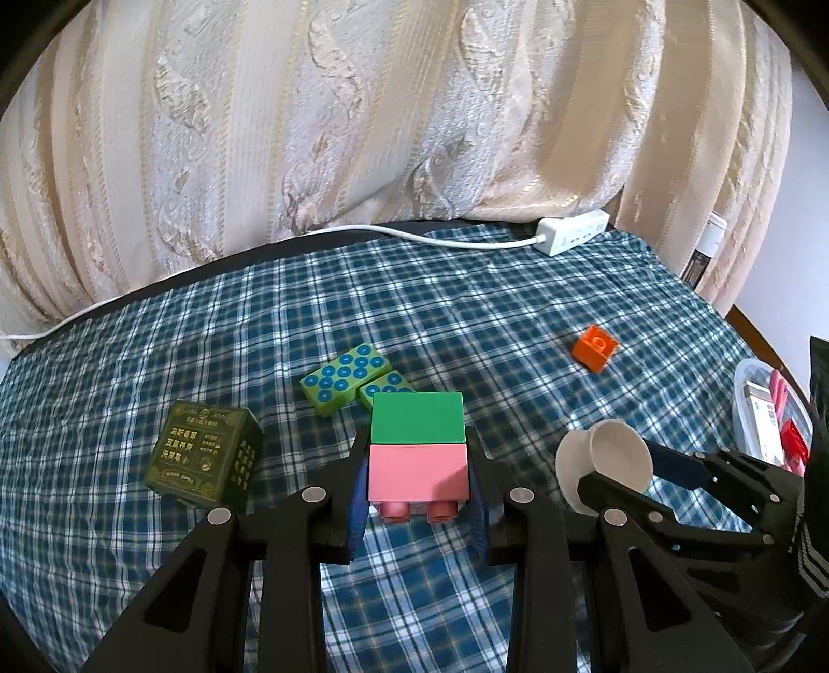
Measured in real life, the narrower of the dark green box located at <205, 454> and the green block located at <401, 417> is the green block.
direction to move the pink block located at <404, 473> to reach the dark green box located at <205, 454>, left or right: left
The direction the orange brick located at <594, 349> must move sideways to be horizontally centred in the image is left.
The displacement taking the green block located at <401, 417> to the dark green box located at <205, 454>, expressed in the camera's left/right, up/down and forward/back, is 117 millimetres left, 38 millimetres down and 43 millimetres forward.
